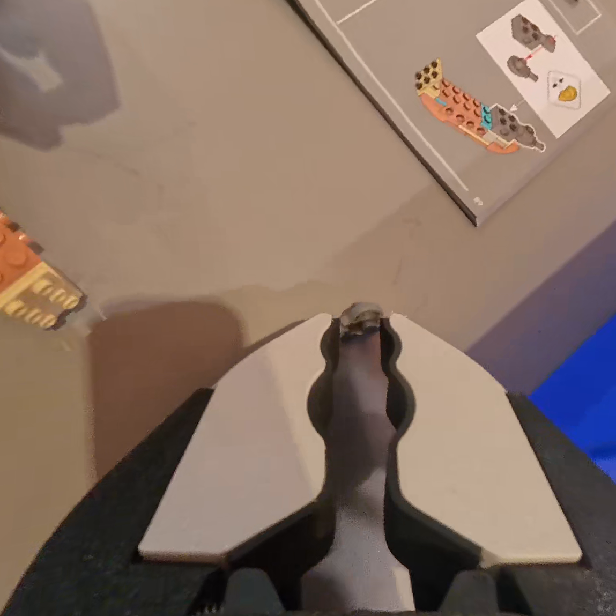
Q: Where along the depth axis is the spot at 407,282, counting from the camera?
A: 0.164 metres.
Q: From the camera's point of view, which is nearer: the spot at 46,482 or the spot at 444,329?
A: The spot at 46,482.
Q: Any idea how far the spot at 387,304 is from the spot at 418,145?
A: 0.066 metres.
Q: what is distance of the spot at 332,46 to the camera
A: 0.178 metres.
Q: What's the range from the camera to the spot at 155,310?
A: 0.153 metres.
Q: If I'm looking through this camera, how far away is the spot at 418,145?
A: 0.174 metres.
